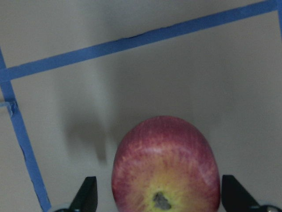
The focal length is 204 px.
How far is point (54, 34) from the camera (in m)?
0.17
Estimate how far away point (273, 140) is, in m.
0.19
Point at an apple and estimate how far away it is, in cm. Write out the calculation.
Location: (165, 166)
Endpoints: (113, 163), (216, 163)
Apparent size = 216 - 113 = 103 px
True size ~ 7.0 cm
Distance = focal length * true size / apparent size = 204 * 7.0 / 103 = 13.9 cm
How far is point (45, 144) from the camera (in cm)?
18.1
